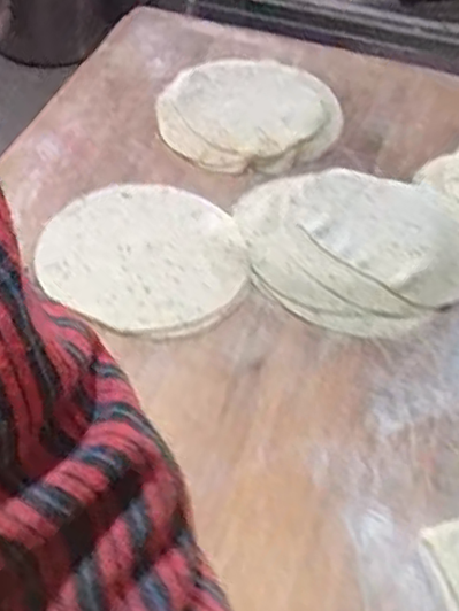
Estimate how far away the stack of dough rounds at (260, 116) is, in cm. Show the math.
Edge pixels: (156, 118), (343, 118)
Actual size ≈ 17.6 cm
Size in the image = 343 − 156 = 187 px
Focal length ≈ 760 px
Distance = focal length × actual size / size in the image = 760 × 17.6 / 187 = 71.5 cm
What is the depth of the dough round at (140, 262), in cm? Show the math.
Edge pixels: (32, 260), (247, 260)
Actual size ≈ 16.5 cm
Size in the image = 247 − 32 = 215 px
Distance = focal length × actual size / size in the image = 760 × 16.5 / 215 = 58.3 cm
